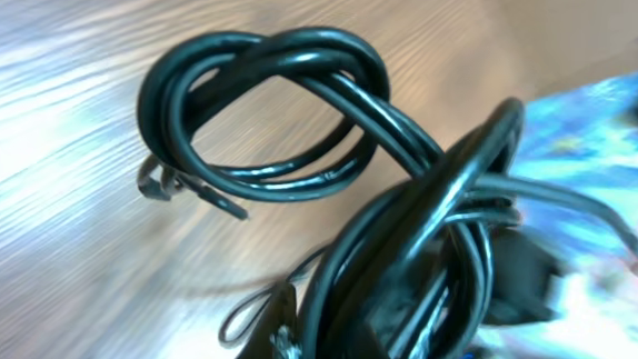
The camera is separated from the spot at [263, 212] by 0.34 m.
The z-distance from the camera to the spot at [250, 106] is 0.35 m.
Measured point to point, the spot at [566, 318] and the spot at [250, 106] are 0.34 m apart.
